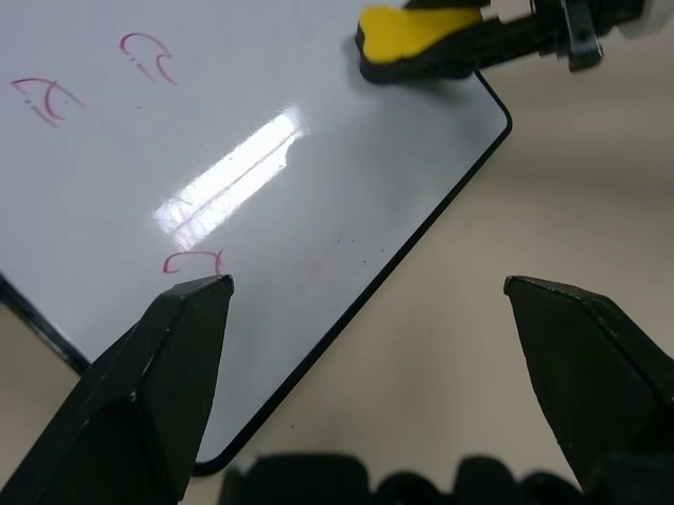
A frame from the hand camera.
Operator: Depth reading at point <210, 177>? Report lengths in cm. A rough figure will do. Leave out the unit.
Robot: 18
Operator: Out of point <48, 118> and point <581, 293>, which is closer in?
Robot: point <581, 293>
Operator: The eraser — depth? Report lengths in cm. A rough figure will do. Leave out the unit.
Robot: 21
